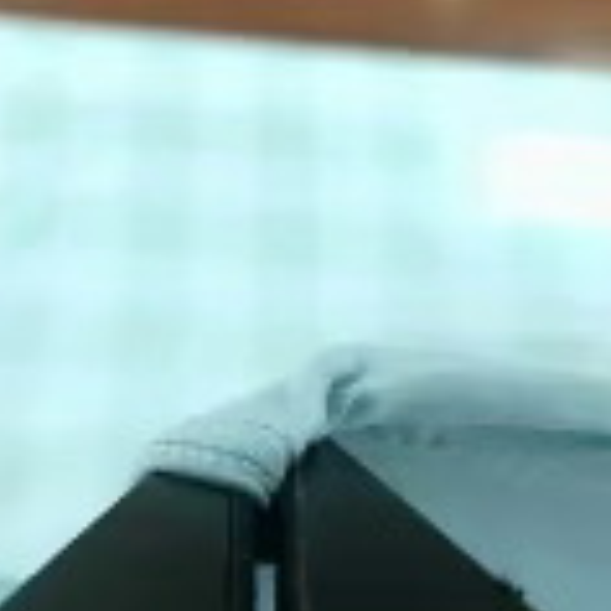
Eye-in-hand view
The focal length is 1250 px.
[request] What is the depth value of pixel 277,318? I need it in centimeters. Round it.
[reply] approx. 71 centimetres
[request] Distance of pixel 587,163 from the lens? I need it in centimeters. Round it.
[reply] approx. 80 centimetres
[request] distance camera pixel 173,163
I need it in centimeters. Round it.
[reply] approx. 75 centimetres
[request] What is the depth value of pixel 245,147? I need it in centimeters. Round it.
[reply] approx. 77 centimetres
